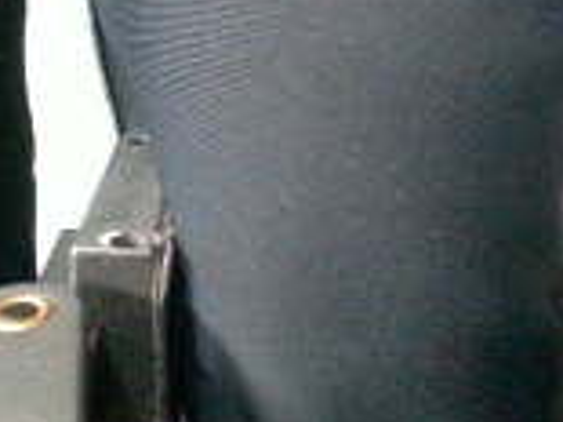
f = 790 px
**Question:** Could you estimate how far the dark cloth seen at (375,85) is from the camera? Measure in meters.
**Answer:** Estimated at 0.063 m.

**Question:** I want to know how far pixel (310,376) is from the camera. Measure in meters.
**Answer:** Depth: 0.073 m.

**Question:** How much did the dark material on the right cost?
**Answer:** The photo can't show what it cost, so I can't tell.

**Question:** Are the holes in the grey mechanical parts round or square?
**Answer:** They look round.

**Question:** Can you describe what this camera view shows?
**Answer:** A large, dark blue-grey surface that looks like fabric fills most of the view. On the left are dark grey mechanical parts with holes in them, probably part of the gripper. Behind them is a bright white strip with a black area at the far left edge.

**Question:** Compute the norm of the vector from pixel (19,23) to the dark cloth seen at (375,85). Measure in meters.
**Answer:** approx 0.896 m

